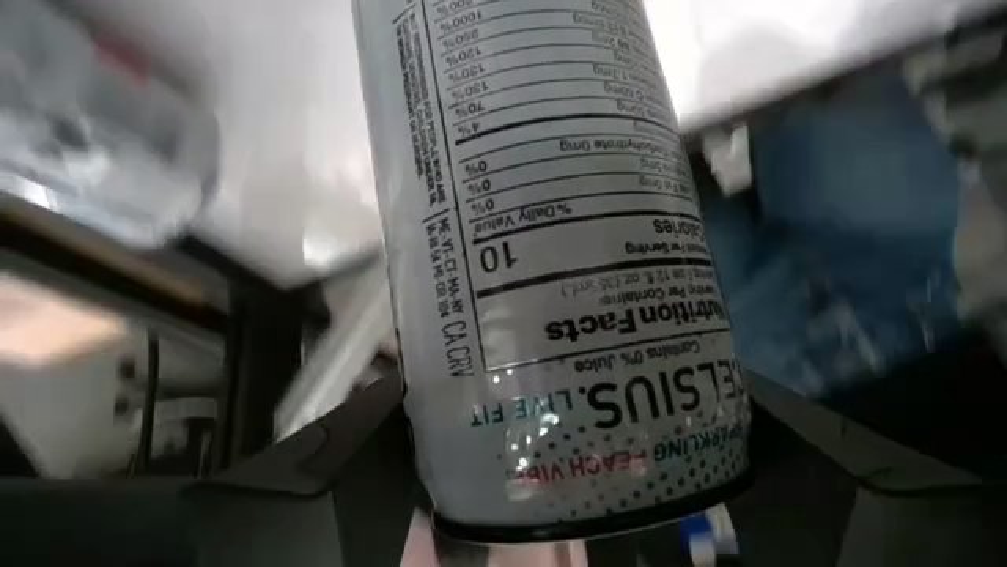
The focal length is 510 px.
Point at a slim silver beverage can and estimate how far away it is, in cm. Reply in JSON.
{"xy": [535, 268], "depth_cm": 7.1}
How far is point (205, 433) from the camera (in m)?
0.29
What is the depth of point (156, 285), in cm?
26.1
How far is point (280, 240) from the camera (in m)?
0.27
